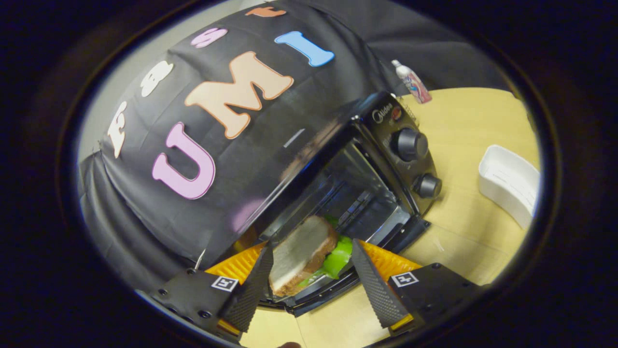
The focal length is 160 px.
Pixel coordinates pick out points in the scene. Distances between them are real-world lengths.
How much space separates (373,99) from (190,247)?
34.67 inches

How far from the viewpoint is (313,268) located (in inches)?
6.03

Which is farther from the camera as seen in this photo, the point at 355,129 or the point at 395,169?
the point at 395,169

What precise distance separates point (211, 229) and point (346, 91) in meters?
0.901

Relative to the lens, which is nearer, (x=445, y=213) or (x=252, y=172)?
(x=445, y=213)

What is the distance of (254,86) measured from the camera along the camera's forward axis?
18.19 inches

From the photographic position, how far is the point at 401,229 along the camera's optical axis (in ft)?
0.586

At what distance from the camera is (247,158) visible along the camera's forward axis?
53.4cm

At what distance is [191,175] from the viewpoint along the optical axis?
0.473 meters

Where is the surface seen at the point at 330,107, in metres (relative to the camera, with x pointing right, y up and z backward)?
(0.076, 0.341, -0.582)

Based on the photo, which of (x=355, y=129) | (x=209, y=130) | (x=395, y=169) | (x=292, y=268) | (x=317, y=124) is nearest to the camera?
(x=355, y=129)

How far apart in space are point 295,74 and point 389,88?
521mm

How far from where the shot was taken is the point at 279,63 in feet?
1.494

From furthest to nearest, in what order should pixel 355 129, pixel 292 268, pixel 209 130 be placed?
pixel 209 130
pixel 292 268
pixel 355 129

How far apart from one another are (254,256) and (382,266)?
9.0cm

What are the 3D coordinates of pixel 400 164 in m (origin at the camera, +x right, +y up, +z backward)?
(0.081, 0.017, -0.131)

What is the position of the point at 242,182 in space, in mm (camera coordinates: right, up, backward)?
(-259, -9, -548)

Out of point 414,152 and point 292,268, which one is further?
point 292,268

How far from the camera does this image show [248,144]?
521 millimetres

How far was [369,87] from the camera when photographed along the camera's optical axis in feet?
1.990

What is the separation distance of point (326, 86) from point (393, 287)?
71.0cm

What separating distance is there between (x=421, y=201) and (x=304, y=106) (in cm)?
55.0

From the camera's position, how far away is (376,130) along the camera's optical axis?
0.112 metres
